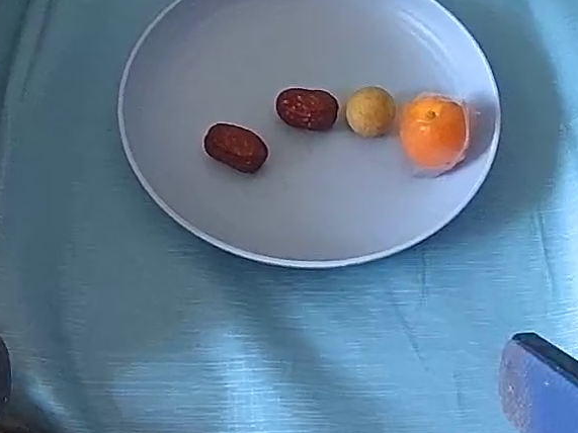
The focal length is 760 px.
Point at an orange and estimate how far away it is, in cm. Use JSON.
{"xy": [430, 122], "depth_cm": 36.3}
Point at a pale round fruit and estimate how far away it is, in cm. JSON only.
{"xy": [368, 108], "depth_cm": 38.5}
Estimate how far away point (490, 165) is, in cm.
36.0
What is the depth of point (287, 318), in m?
0.348
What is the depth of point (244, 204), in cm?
37.3
